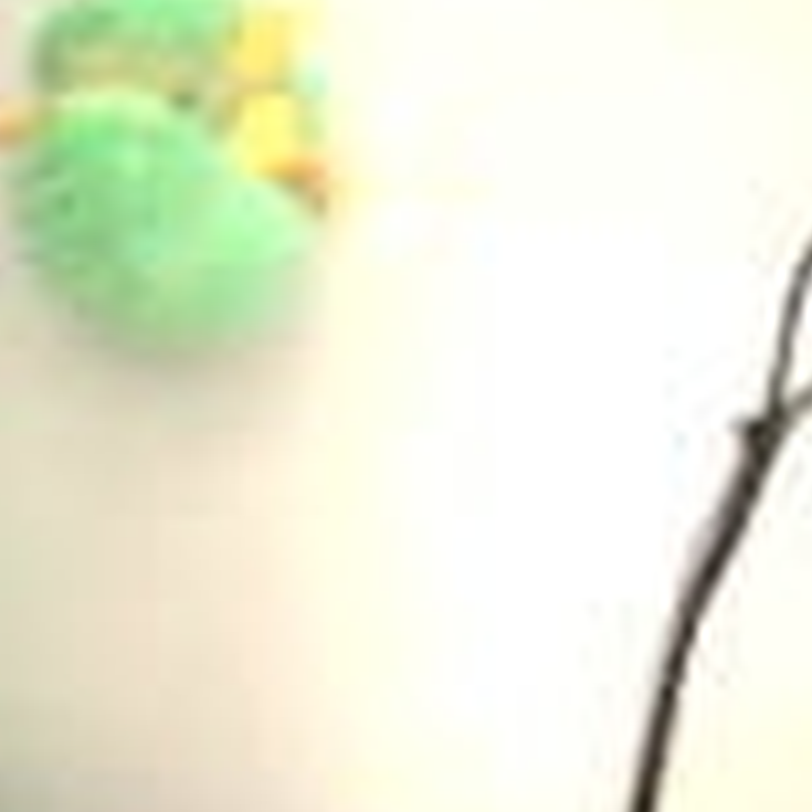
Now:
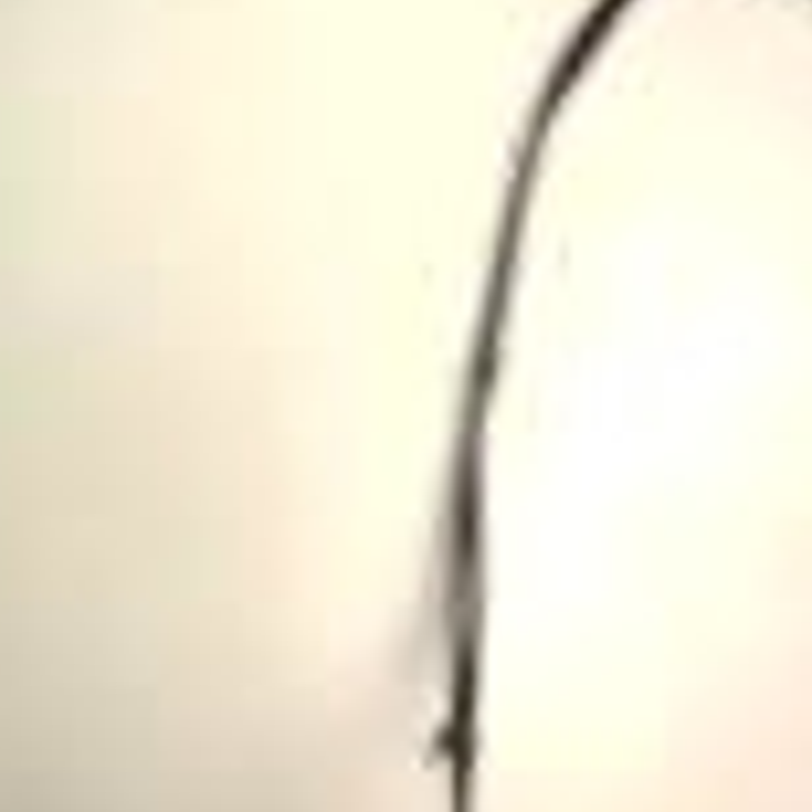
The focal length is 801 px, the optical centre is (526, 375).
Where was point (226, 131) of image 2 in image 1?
[280, 617]
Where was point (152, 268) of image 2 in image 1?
[204, 763]
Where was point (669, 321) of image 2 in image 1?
[767, 791]
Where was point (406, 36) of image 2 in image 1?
[495, 499]
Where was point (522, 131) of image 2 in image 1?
[628, 620]
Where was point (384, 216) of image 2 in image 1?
[465, 720]
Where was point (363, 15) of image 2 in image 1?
[443, 470]
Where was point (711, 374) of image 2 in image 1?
out of view
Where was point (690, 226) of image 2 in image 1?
[803, 686]
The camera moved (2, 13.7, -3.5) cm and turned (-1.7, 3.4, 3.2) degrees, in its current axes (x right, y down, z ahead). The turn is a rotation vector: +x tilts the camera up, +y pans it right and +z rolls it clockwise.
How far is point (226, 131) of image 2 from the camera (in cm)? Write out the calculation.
Same point in image 1: (280, 617)
Lens distortion: too large to triangulate
Estimated depth ≈ 23.2 cm
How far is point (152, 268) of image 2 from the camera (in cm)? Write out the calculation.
Same point in image 1: (204, 763)
Lens distortion: too large to triangulate
Estimated depth ≈ 22.6 cm
